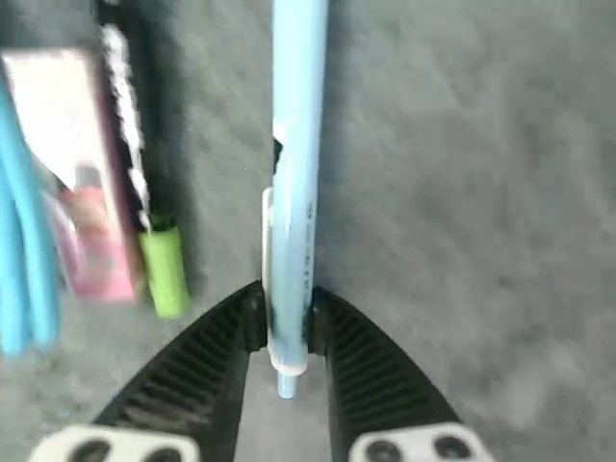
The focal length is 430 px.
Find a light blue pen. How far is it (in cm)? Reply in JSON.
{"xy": [300, 21], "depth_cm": 8.7}
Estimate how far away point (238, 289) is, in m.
0.124
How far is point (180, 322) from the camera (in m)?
0.128
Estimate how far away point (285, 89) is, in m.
0.091
